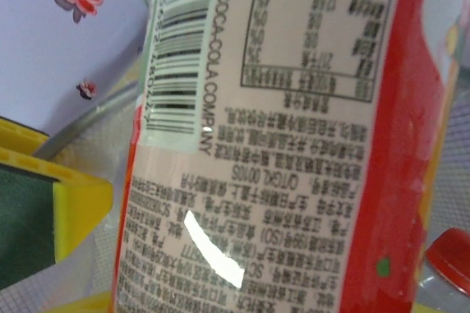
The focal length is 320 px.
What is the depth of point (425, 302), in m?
0.15
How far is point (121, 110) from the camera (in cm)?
15.6
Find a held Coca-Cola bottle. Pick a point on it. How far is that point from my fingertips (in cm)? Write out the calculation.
Where the fingertips would meet: pixel (226, 298), depth ≈ 9.3 cm
Held Coca-Cola bottle: pixel (284, 181), depth ≈ 4.8 cm
Ahead = object depth - fingertip depth = 4.8 - 9.3 = -4.5 cm
Right of the fingertips ≈ 0.8 cm
Down from the fingertips ≈ -3.5 cm
Straight-line distance = √(ahead² + right² + down²) = √((-4.5)² + 0.8² + (-3.5)²) = 5.8 cm
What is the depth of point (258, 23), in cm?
4.9
